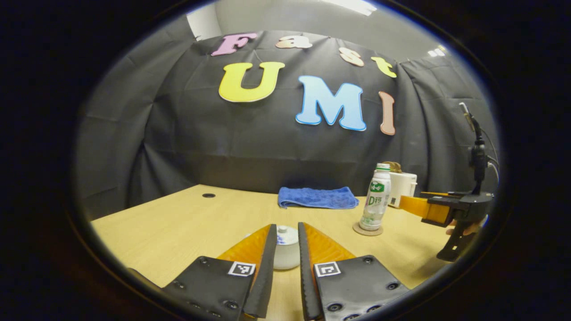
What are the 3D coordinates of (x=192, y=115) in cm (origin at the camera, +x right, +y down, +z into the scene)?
(-51.1, -30.6, 60.6)

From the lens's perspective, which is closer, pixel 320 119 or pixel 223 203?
pixel 223 203

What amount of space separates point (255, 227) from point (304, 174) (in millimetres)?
420

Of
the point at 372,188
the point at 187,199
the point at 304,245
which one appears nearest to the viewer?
the point at 304,245

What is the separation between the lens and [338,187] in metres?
0.725

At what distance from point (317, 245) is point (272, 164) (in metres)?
0.602

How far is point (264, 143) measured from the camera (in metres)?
0.670

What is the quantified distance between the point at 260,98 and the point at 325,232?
71.3 cm

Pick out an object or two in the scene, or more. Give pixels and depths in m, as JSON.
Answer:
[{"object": "teapot", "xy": [285, 249], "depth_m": 0.172}]

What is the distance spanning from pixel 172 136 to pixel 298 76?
0.807 m

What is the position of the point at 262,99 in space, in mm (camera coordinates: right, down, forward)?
(-123, -381, 656)

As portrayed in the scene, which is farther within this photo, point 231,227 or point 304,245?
point 231,227

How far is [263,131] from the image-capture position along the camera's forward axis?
66.7 cm

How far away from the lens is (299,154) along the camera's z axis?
2.255ft

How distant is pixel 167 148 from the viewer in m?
0.597

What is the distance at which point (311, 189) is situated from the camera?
70.1 centimetres

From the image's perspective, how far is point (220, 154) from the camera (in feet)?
2.136

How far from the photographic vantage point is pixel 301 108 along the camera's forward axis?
0.675 metres
